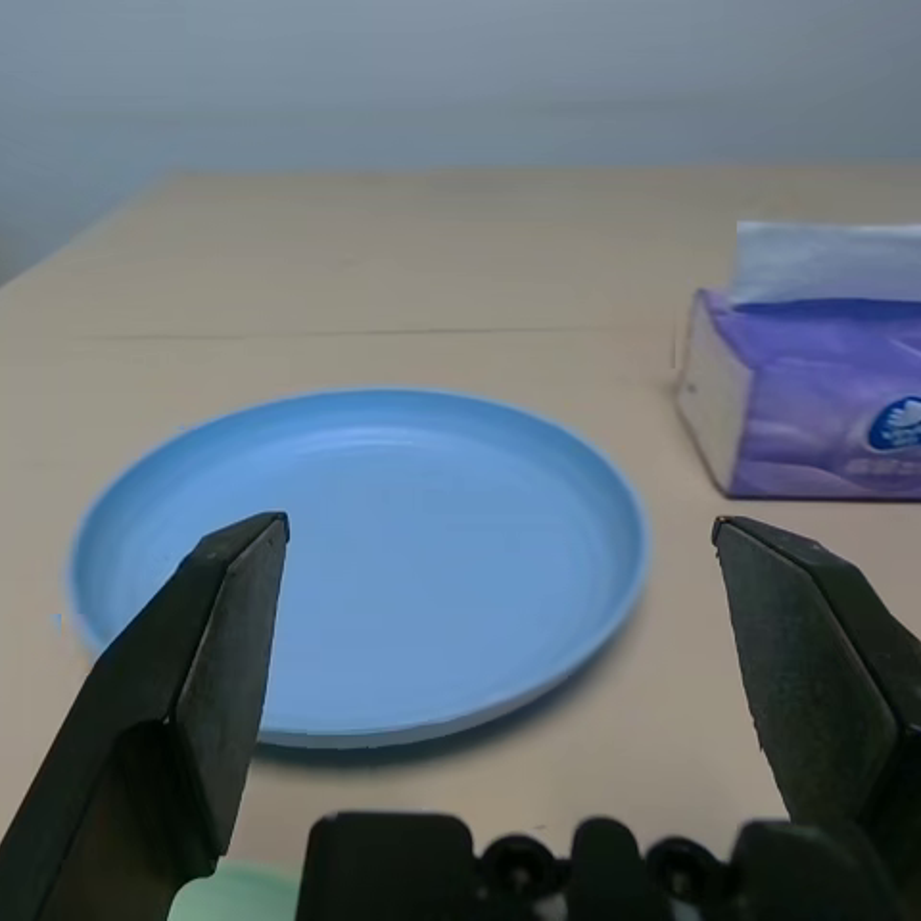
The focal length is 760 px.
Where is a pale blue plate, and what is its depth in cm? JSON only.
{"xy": [365, 557], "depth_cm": 26.6}
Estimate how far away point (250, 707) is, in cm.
9.9
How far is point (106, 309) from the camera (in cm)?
52.7
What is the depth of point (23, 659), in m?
0.231
